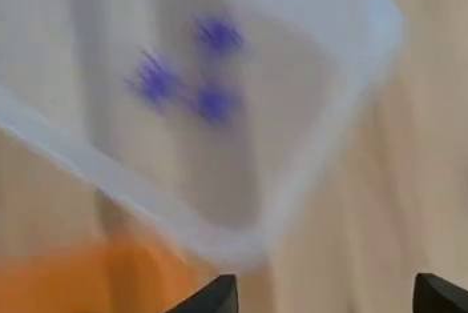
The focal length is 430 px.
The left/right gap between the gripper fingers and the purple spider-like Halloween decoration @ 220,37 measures 0.05 meters to the left.
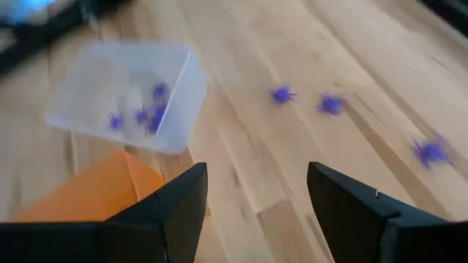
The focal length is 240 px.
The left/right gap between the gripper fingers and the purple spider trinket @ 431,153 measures 0.17 meters to the right.
